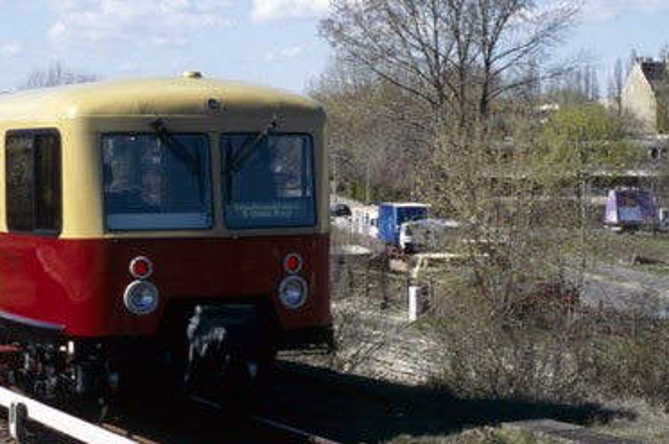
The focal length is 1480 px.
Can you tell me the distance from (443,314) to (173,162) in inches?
454

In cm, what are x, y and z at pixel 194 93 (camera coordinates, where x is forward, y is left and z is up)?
(1233, 117, 108)

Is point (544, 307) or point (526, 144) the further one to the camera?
point (526, 144)

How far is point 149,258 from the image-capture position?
468 inches

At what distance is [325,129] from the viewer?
42.5 ft

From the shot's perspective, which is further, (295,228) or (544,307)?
(544,307)

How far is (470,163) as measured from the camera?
1152 inches

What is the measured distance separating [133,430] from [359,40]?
40572mm

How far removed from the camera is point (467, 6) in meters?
52.0

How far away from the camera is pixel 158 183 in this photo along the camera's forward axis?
1209 centimetres

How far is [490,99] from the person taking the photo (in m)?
50.3

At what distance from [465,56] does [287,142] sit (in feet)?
130

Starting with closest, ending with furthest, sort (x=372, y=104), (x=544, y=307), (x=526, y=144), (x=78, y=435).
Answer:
(x=78, y=435)
(x=544, y=307)
(x=526, y=144)
(x=372, y=104)

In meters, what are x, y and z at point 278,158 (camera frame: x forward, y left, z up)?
(12.63, 0.48, 0.54)

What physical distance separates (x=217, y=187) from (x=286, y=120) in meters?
0.87

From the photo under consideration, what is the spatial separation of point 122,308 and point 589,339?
893 centimetres

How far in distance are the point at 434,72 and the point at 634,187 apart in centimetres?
3248

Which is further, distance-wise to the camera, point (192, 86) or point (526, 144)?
point (526, 144)

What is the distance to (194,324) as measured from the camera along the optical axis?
39.3ft

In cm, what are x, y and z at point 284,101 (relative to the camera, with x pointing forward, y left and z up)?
(1269, 43, 104)

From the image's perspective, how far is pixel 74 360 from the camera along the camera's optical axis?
11937 millimetres

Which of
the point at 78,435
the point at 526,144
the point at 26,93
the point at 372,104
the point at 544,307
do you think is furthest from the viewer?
the point at 372,104

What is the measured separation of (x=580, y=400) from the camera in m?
15.9
